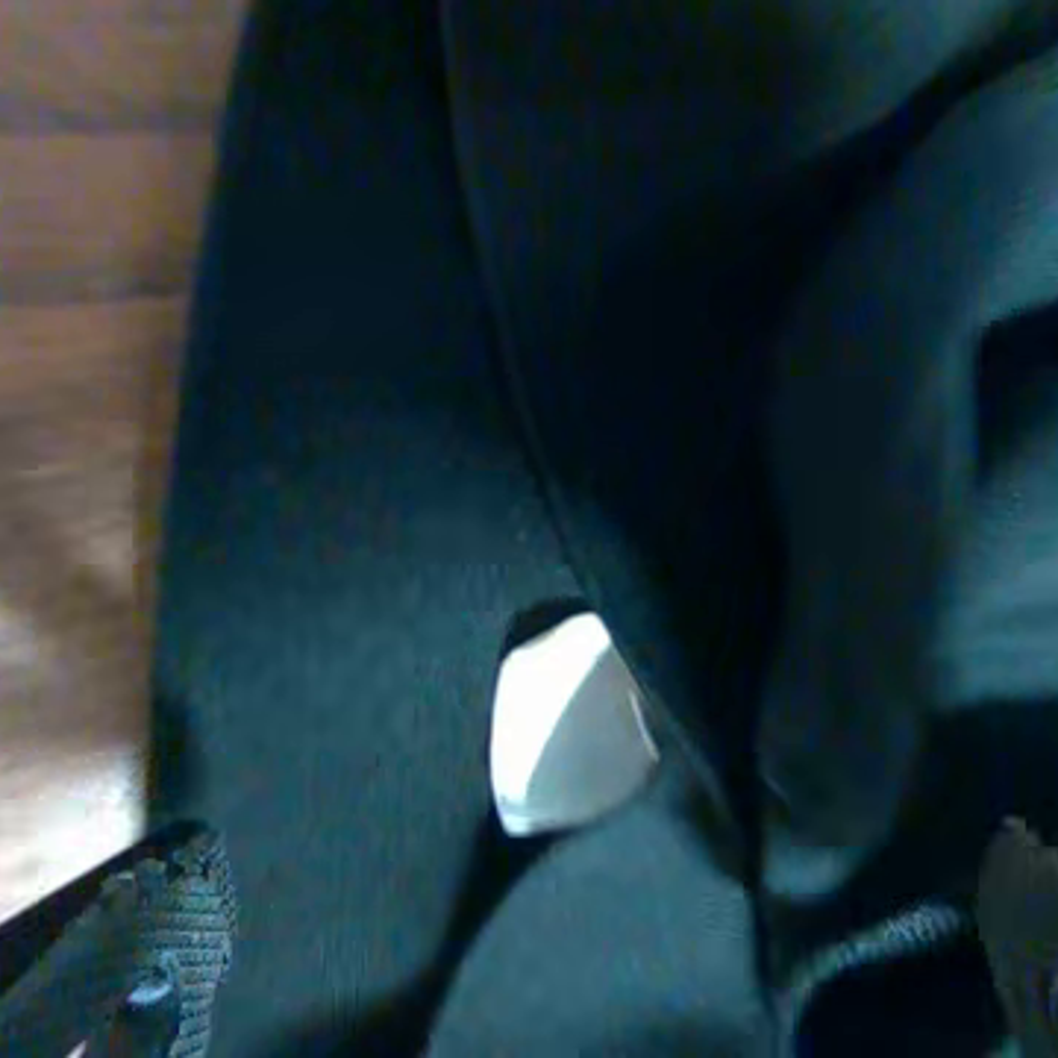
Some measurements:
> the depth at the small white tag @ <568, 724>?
11.7 centimeters
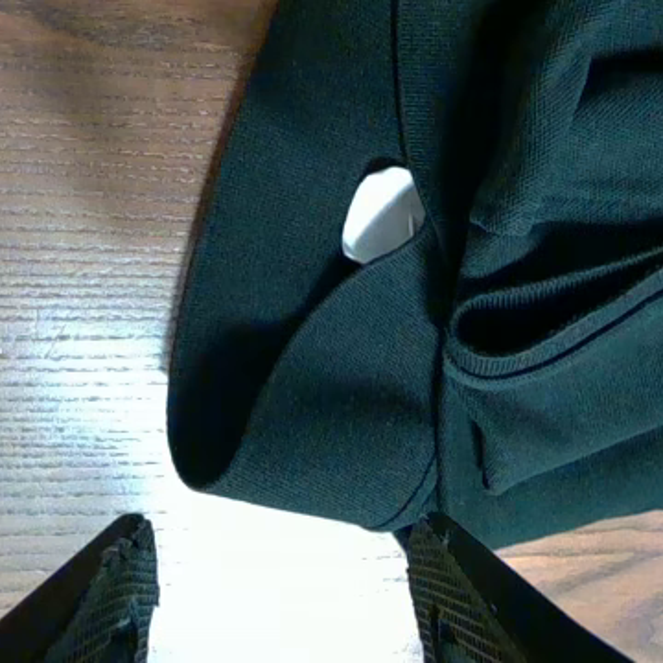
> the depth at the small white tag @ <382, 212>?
16.6 centimeters
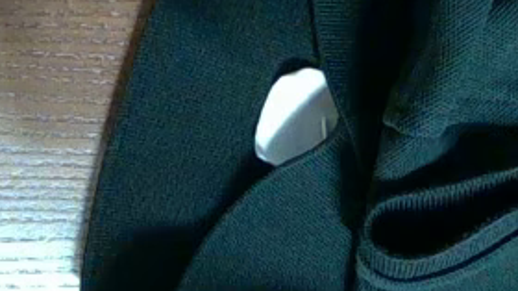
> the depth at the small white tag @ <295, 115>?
16.6 centimeters
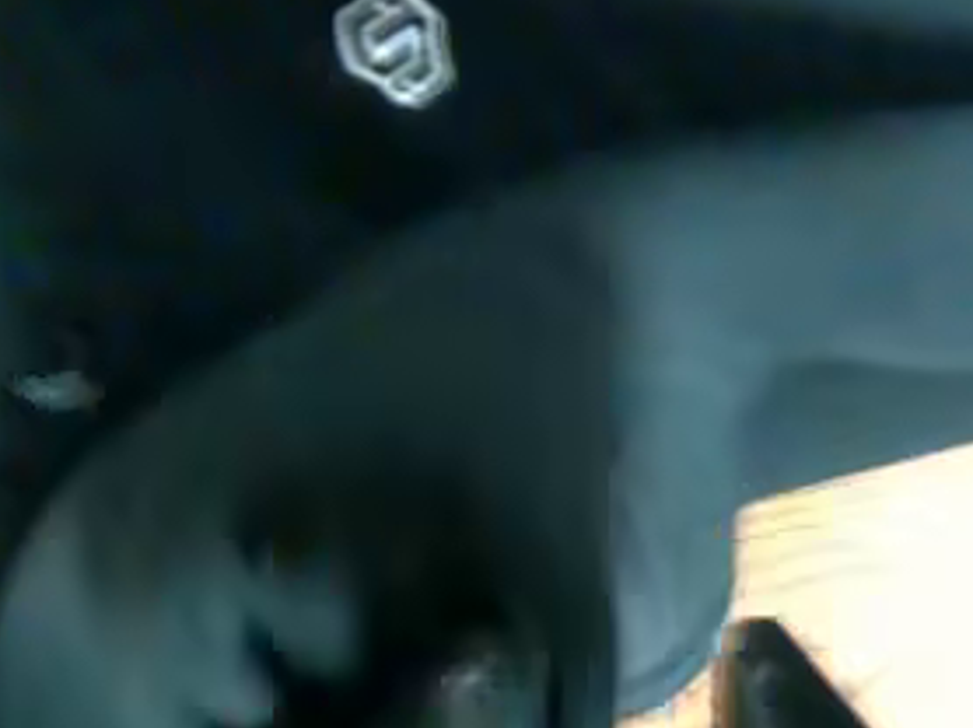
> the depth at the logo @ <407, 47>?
21.8 centimeters
